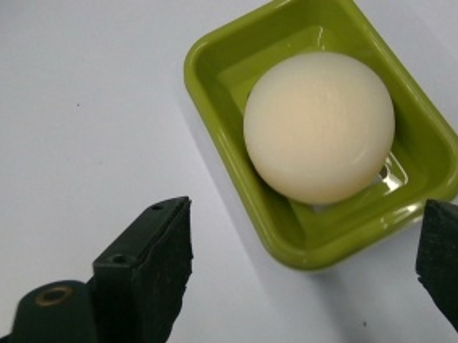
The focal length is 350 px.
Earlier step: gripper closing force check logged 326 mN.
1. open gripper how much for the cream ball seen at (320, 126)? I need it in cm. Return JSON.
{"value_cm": 6.5}
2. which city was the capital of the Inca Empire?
Cusco was the capital of the Inca Empire.
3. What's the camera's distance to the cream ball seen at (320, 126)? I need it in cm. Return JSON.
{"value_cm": 14.6}
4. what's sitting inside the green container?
a smooth cream ball
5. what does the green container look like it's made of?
shiny plastic
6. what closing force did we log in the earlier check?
The logged closing force was 326 mN.
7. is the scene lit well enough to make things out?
yes, soft and fairly even
